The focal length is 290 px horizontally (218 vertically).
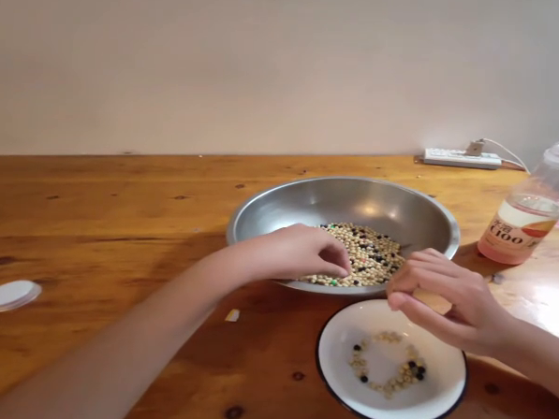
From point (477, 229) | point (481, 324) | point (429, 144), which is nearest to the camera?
point (481, 324)

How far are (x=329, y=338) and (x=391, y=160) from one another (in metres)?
0.554

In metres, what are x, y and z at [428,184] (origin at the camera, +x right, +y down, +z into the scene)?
(0.295, -0.068, 0.540)

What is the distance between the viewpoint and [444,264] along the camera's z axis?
0.205 metres

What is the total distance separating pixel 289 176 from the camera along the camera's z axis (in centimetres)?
60.4

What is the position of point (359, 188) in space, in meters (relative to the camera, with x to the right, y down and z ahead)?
(0.101, -0.036, 0.363)

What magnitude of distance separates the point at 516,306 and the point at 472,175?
41.5 cm

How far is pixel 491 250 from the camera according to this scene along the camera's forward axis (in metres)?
0.327

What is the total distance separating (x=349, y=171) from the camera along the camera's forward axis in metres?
0.607

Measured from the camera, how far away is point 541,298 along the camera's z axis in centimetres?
27.0

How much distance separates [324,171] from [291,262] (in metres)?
0.417

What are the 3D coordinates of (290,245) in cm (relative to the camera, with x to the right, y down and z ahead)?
(1.0, 3.9, 24.6)

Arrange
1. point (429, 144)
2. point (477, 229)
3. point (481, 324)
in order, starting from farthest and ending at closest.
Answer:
point (429, 144)
point (477, 229)
point (481, 324)

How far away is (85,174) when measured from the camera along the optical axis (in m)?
0.666

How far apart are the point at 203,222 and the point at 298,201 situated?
16.0 cm

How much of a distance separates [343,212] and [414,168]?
13.13 inches

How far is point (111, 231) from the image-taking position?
475 mm

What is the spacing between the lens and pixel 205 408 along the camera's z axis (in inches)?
9.25

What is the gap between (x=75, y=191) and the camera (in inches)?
23.57

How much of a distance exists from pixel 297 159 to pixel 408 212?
1.280 ft

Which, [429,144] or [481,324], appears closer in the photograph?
[481,324]
